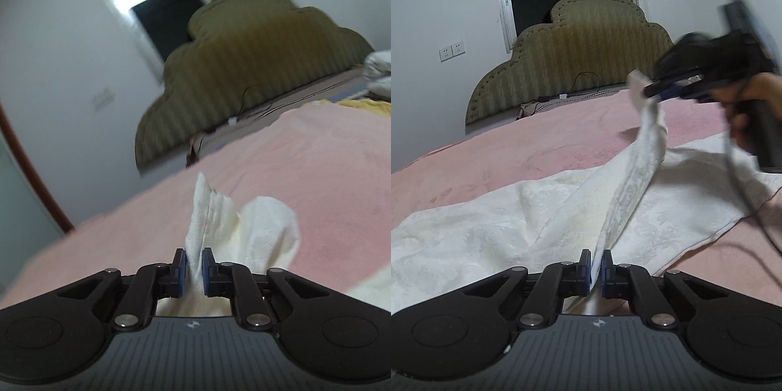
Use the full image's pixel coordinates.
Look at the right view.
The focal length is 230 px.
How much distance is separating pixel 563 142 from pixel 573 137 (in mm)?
27

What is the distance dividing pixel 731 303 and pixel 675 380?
36mm

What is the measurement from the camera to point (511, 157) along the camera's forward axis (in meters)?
0.431

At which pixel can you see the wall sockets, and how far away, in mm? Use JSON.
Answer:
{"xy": [451, 52], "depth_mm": 1091}

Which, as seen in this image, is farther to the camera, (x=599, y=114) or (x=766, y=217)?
(x=599, y=114)

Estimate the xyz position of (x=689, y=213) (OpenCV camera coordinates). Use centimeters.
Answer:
(9.6, 1.6, 19.5)

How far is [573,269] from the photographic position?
0.105 metres

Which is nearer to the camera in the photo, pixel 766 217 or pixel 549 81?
pixel 766 217

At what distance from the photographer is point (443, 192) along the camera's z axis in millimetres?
358

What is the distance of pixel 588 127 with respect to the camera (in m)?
0.504

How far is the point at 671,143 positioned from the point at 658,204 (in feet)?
0.625

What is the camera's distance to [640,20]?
1.486 meters

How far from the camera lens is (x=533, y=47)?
1.290 m

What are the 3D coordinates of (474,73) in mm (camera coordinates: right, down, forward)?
(-770, -830, 1233)

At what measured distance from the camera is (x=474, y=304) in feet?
0.202

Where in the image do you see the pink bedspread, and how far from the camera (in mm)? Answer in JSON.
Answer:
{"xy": [511, 143], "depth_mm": 514}

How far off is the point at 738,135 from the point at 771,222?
93 mm

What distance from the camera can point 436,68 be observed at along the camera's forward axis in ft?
3.574

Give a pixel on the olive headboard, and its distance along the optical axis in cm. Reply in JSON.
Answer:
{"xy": [571, 60], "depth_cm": 144.1}
